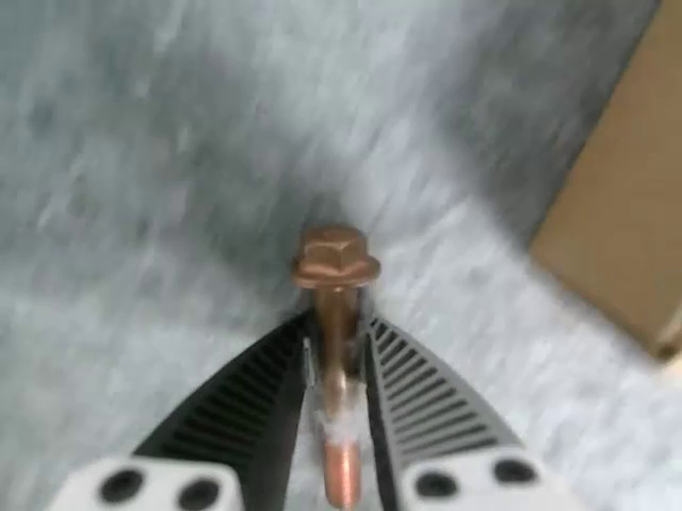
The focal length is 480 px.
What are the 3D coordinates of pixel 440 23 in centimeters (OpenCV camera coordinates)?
(1.7, -3.9, 8.1)

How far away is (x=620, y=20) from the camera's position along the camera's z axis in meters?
0.080

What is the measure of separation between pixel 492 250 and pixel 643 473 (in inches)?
2.77

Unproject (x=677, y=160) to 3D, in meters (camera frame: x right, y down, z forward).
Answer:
(0.052, -0.015, 0.074)

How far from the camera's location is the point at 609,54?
0.270 feet

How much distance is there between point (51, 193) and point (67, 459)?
0.222 feet

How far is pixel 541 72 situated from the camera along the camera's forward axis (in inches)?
3.29

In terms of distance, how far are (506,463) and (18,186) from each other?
10.0 centimetres

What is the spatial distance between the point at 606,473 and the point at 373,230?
8.3 cm

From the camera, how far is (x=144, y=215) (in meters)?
0.094

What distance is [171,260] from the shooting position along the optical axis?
9.8 centimetres

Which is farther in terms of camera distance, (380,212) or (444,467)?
(380,212)

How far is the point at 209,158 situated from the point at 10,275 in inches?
1.96

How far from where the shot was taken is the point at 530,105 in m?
0.086

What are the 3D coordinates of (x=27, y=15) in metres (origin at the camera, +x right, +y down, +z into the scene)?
(-0.053, -0.041, 0.081)

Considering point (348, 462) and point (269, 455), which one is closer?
point (269, 455)

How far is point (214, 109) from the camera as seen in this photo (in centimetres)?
8.7

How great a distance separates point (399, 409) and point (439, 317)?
0.022m

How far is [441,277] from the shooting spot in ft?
0.322

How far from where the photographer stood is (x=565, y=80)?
8.4 cm

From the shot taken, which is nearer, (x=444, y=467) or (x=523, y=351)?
(x=444, y=467)
